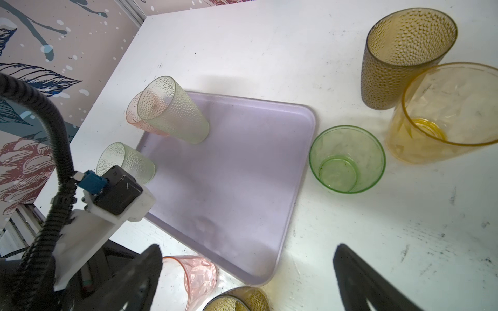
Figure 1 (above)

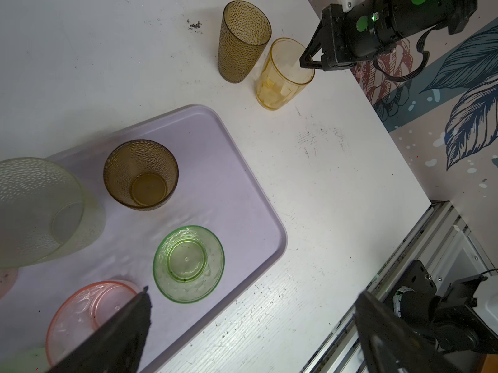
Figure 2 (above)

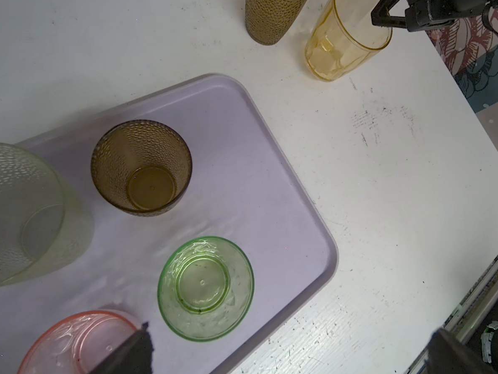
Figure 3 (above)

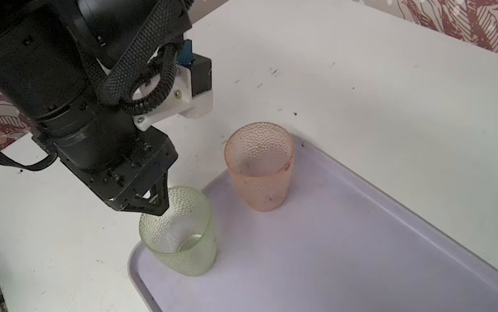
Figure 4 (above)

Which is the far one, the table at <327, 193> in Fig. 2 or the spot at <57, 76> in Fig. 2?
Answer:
table at <327, 193> in Fig. 2
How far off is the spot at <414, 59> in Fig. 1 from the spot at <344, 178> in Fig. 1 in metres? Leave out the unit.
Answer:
0.171
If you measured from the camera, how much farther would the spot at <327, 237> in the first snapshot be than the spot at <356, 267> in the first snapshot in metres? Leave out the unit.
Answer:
0.159
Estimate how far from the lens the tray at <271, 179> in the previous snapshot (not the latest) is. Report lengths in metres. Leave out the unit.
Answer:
0.346
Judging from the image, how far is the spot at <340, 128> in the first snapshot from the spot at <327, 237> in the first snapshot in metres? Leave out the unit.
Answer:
0.137
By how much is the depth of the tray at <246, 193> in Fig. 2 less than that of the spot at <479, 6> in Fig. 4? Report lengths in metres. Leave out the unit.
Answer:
0.172
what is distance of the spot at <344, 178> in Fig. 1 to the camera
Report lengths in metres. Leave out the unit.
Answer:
0.250
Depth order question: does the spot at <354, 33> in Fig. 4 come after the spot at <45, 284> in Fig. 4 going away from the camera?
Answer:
Yep
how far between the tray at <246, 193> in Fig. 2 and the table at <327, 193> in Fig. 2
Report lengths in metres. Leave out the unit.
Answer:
0.168
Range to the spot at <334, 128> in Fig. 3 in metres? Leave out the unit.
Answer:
0.387
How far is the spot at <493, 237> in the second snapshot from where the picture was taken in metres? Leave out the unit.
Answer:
0.499
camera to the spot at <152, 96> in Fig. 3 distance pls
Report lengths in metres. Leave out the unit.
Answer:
0.341
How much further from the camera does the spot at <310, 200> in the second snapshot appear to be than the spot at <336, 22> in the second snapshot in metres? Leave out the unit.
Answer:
0.130
